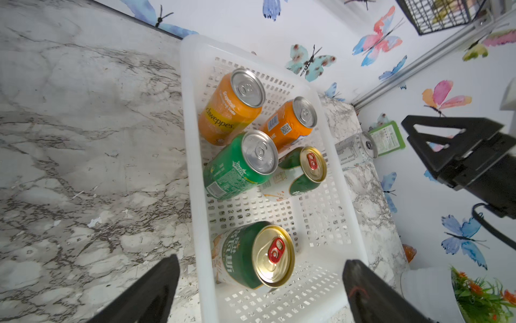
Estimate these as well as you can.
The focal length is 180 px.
### Relative to the hand, does the bright green can at (244, 164) fall on the left or right?
Left.

### In this picture, the basket at (316, 217) is left of the gripper or right?
Right.

### Going 9 cm along the direction the fingers point: short of the basket at (316, 217) still? Return a boolean.
True

### Horizontal alignment with the slim silver-white can at (357, 150) requires moving which way, left or right?
Right.

